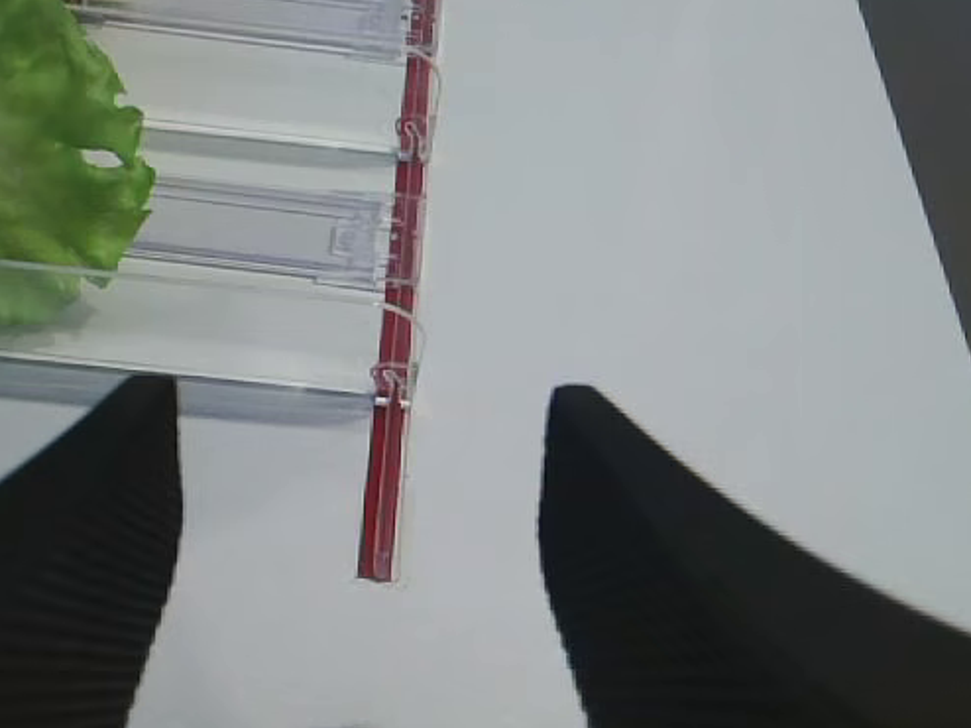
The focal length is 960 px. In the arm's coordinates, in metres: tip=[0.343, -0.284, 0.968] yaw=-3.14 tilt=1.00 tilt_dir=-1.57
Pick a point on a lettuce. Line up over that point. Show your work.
Lettuce: at (22, 197)
Going straight down, the gripper lands at: (365, 694)
Error right in the picture ≈ -0.105 m
Error up in the picture ≈ 0.128 m
Picture right, in the arm's axes = (cos(yaw), sin(yaw)) = (cos(-3.14), sin(-3.14)) = (-1.000, -0.002)
Picture up, in the arm's axes = (-sin(yaw), cos(yaw)) = (0.002, -1.000)
Move = error right · picture right + error up · picture up = -0.105 · (-1.000, -0.002) + 0.128 · (0.002, -1.000) = (0.105, -0.128) m
Goal = tip + move = (0.343, -0.284) + (0.105, -0.128) = (0.448, -0.412) m
Distance to move = √(0.105² + (-0.128)²) = 0.166 m
Lined up before moving (within 0.02 m)? 0.166 ≥ 0.02, so no
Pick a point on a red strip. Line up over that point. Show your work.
Red strip: at (384, 486)
Going straight down, the gripper lands at: (365, 694)
Error right in the picture ≈ 0.005 m
Error up in the picture ≈ 0.058 m
Picture right, in the arm's axes = (cos(yaw), sin(yaw)) = (cos(-3.14), sin(-3.14)) = (-1.000, -0.002)
Picture up, in the arm's axes = (-sin(yaw), cos(yaw)) = (0.002, -1.000)
Move = error right · picture right + error up · picture up = 0.005 · (-1.000, -0.002) + 0.058 · (0.002, -1.000) = (-0.005, -0.058) m
Goal = tip + move = (0.343, -0.284) + (-0.005, -0.058) = (0.338, -0.342) m
Distance to move = √((-0.005)² + (-0.058)²) = 0.058 m
Lined up before moving (within 0.02 m)? 0.058 ≥ 0.02, so no
